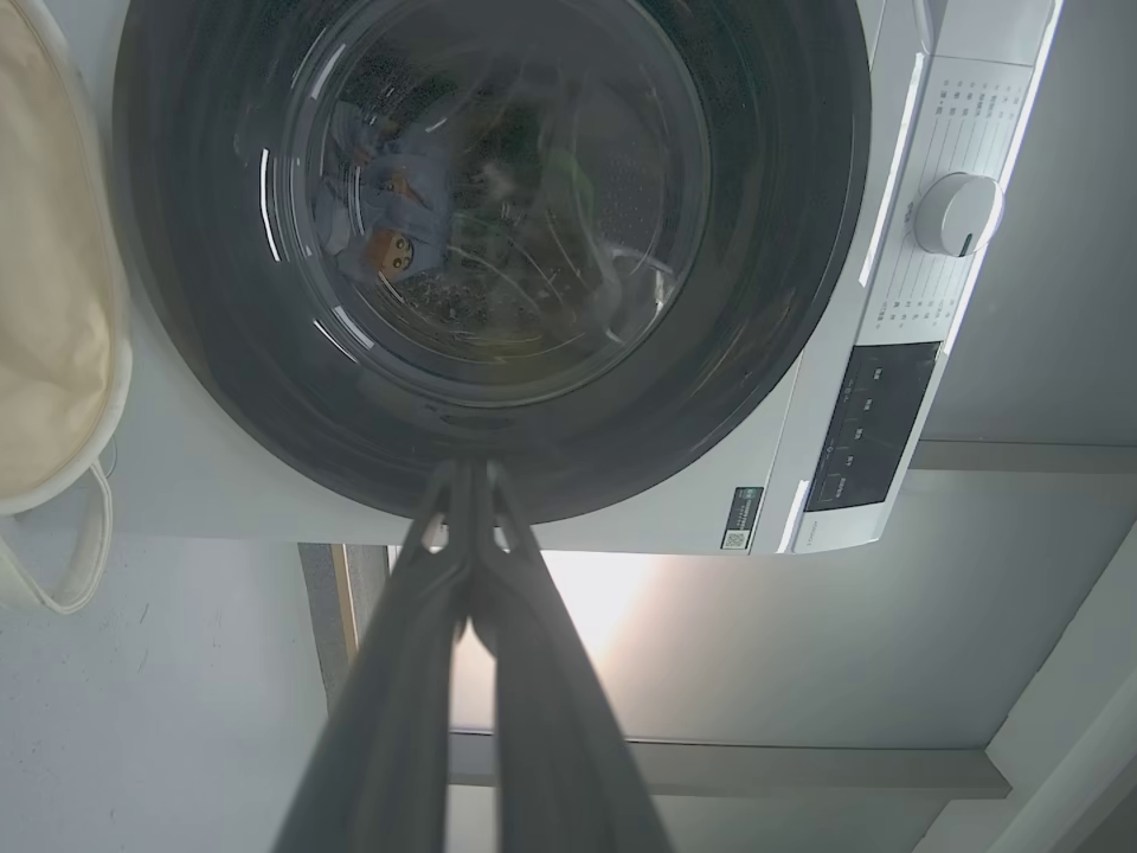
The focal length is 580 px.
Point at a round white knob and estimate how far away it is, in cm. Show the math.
Pixel: (957, 217)
Opposite edges: (952, 255), (965, 173)
Apparent size = √((965 - 952)² + (255 - 173)²) = 83 px
True size ≈ 6.2 cm
Distance = focal length · true size / apparent size = 580 · 6.2 / 83 = 43.3 cm
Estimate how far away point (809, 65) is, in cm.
35.4
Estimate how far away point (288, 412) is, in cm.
47.3
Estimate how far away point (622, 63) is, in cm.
39.8
